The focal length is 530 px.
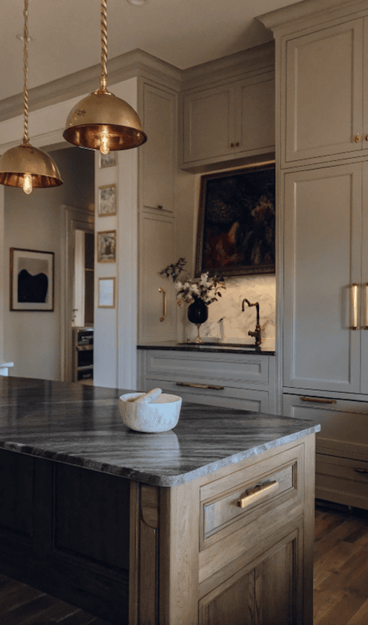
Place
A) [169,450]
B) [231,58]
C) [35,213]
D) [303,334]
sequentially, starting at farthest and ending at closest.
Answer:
[35,213], [231,58], [303,334], [169,450]

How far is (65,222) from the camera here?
678cm

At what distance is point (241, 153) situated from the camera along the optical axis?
13.9ft

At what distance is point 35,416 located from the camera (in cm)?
180

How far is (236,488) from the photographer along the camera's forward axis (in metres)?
1.37

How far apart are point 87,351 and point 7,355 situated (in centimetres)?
112

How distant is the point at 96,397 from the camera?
85.0 inches

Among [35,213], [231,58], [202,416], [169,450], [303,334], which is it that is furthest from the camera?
[35,213]

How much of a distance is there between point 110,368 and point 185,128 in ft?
7.09

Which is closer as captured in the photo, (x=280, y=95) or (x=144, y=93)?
(x=280, y=95)

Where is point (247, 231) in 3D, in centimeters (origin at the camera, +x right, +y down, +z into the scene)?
(53, -67, 440)

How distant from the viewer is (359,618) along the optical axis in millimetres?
2138

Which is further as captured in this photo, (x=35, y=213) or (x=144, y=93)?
(x=35, y=213)

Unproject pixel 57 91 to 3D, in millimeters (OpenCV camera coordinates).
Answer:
(-1143, -1998, 4805)

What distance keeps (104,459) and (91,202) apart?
6.25 m

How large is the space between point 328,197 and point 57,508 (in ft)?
8.32

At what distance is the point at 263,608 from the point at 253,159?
350 centimetres

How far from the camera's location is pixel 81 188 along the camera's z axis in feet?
23.0

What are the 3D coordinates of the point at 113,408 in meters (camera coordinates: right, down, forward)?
(-0.26, 0.35, 1.92)

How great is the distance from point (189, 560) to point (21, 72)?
4.52 metres

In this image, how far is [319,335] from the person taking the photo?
3373mm

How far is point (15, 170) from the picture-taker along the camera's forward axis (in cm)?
240

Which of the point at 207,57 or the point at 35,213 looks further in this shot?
the point at 35,213
